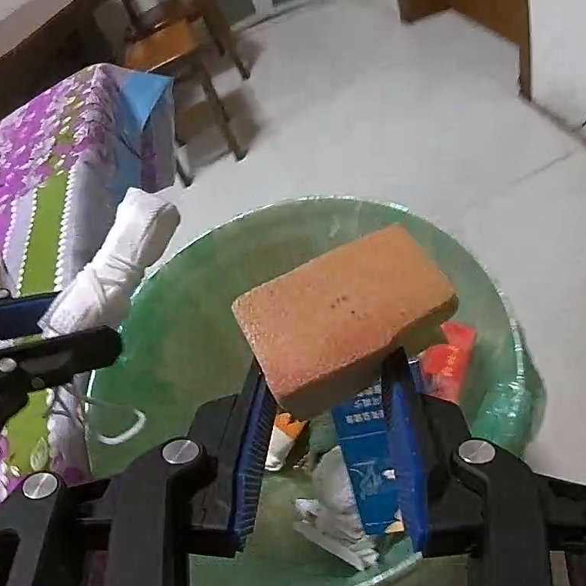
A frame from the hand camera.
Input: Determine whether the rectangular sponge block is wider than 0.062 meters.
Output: No
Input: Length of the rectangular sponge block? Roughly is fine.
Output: About 0.05 meters
